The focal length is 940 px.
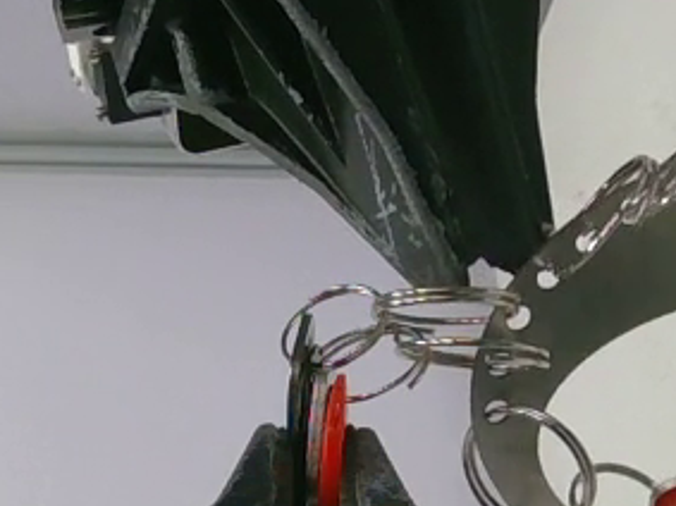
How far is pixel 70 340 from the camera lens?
0.841 m

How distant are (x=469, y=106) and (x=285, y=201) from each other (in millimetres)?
790

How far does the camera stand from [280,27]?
0.172 metres

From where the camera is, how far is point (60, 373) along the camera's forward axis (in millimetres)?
822

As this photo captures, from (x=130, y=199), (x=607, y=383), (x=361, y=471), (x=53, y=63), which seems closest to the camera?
(x=361, y=471)

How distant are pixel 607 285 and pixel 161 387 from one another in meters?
0.712

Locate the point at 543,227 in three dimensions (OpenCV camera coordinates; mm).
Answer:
(34, -4, 156)

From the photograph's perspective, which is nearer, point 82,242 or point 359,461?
point 359,461

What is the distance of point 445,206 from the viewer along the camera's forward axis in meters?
0.150

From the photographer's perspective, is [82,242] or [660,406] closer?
[660,406]

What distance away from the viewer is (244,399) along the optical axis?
82.2 centimetres

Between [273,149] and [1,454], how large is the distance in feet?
2.225

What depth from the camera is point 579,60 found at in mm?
699

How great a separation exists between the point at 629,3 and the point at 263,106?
486 millimetres

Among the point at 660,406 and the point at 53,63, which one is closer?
the point at 660,406

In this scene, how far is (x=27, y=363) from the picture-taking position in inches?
32.49

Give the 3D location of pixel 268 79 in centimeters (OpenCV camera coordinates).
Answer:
(-1.4, -3.4, 19.0)

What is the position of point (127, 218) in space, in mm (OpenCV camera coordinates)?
(-205, -33, 919)

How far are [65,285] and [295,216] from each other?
0.759 ft

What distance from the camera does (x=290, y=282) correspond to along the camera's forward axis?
895 mm

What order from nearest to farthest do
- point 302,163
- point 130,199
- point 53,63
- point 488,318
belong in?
point 488,318 < point 302,163 < point 53,63 < point 130,199

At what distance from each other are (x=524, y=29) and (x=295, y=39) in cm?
4.0

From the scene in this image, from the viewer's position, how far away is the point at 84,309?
85.9 cm
